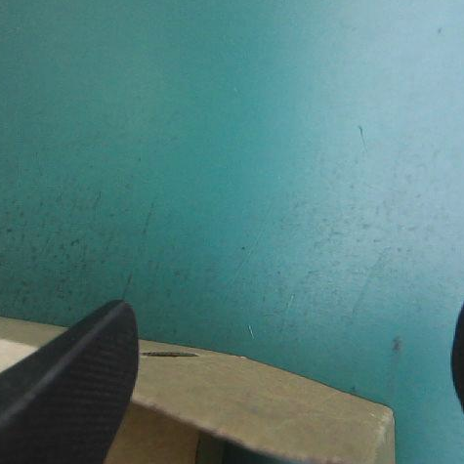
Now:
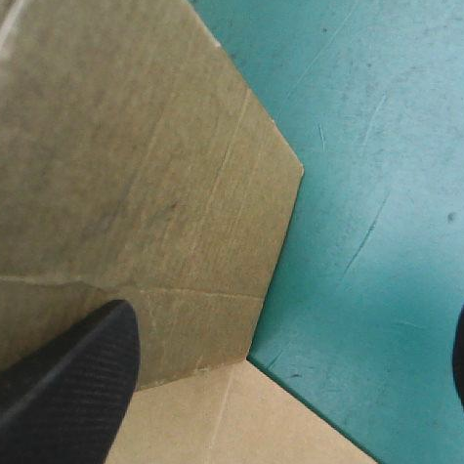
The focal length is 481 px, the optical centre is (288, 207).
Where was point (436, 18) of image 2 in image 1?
[320, 233]
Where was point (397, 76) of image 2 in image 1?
[299, 279]
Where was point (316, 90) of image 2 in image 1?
[243, 295]
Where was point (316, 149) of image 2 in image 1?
[248, 342]
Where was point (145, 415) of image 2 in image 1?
out of view
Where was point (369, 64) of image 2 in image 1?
[278, 272]
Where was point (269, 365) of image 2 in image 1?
out of view
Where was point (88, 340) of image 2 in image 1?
on the gripper
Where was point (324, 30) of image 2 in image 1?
[243, 248]
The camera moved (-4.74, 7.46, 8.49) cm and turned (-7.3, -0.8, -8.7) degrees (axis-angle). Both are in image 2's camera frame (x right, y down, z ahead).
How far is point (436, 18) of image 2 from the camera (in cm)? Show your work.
In image 1: (320, 233)
Lens distortion: small
With the camera's turn undone = (320, 233) rotated by (7.3, 0.8, 8.7) degrees = (327, 177)
Parallax in y = 177 − 18 = 159 px
Pixels from centre = 177 − 207 = -30 px
Depth = (focal length × move down − pixels from centre × move ahead) / parallax = (481 × 7.46 − (-30) × 8.49) / 159 = (3588.26 − (-254.7)) / 159 = 3842.96 / 159 = 24.2 cm
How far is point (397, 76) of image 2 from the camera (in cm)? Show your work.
In image 1: (299, 279)
Lens distortion: small
With the camera's turn undone = (299, 279) rotated by (7.3, 0.8, 8.7) degrees = (299, 219)
Parallax in y = 219 − 76 = 143 px
Pixels from centre = 219 − 207 = 12 px
Depth = (focal length × move down − pixels from centre × move ahead) / parallax = (481 × 7.46 − 12 × 8.49) / 143 = (3588.26 − 101.88) / 143 = 3486.38 / 143 = 24.4 cm
